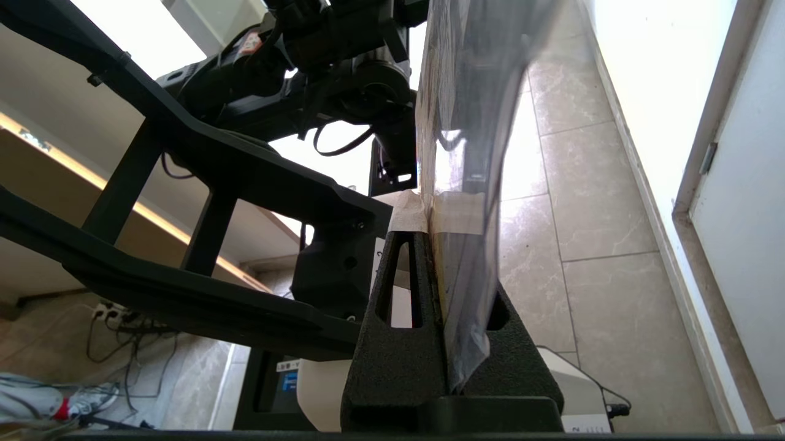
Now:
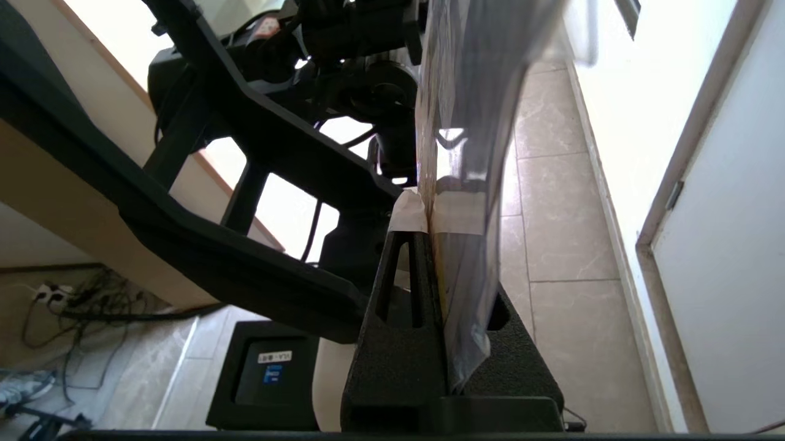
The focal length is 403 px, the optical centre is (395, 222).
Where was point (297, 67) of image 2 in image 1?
[287, 77]
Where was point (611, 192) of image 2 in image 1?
[642, 160]
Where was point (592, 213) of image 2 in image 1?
[624, 184]
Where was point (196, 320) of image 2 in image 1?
hidden
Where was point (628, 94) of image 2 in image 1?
[650, 55]
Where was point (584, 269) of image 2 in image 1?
[619, 244]
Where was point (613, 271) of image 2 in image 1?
[651, 242]
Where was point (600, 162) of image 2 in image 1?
[627, 129]
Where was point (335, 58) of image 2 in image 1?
[322, 64]
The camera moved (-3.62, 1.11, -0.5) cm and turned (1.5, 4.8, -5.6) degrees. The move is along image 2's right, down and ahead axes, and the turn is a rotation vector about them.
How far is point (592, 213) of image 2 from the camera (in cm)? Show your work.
In image 1: (624, 184)
Lens distortion: small
Corrected for the turn = (624, 184) rotated by (-1.5, -4.8, 5.6) degrees = (583, 216)
Shift in x = 583 - 592 = -9 px, too small to triangulate
Depth by eye ≈ 152.4 cm
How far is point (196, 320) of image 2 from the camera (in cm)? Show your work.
In image 1: hidden, so can't triangulate
Depth by eye ≈ 159.7 cm
